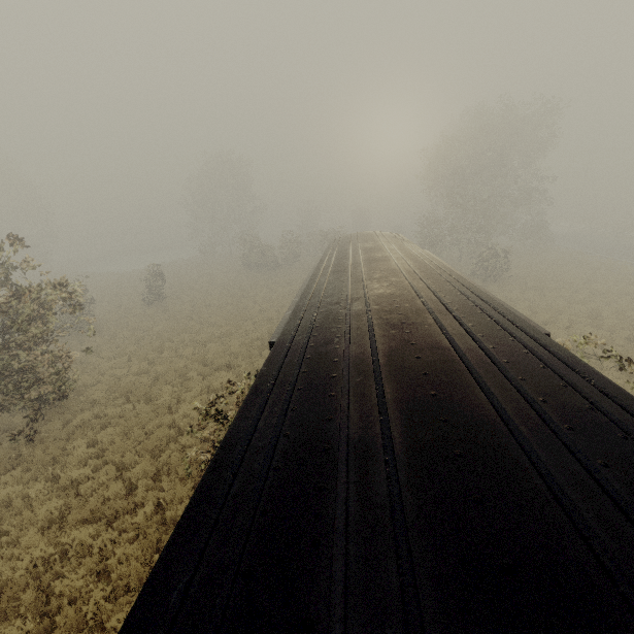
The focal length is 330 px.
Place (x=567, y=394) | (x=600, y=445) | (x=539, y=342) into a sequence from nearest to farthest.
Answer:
(x=600, y=445)
(x=567, y=394)
(x=539, y=342)

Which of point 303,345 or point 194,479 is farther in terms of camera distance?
point 194,479

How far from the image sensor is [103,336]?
2166cm

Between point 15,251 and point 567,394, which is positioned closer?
point 567,394

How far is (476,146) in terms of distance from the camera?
29.3 metres

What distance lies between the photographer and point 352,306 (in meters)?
5.21

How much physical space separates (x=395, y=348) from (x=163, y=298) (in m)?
28.2

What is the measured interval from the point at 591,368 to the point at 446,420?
2.05 meters

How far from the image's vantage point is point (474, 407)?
2.50 m

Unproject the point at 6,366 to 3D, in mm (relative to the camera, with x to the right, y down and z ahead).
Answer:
(-9658, 1530, 10228)

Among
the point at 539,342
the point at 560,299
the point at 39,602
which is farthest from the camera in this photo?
the point at 560,299

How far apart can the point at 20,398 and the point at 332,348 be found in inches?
483

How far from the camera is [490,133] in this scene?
30713 millimetres

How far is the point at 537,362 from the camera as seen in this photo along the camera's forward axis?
10.9 feet

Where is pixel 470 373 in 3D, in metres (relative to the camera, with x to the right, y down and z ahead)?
(1.37, 0.50, 2.96)

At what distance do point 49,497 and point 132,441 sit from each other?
2.39 m

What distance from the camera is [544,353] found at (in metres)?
3.57

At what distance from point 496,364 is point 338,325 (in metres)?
2.02

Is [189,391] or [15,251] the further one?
[189,391]

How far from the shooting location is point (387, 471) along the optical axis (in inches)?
77.6
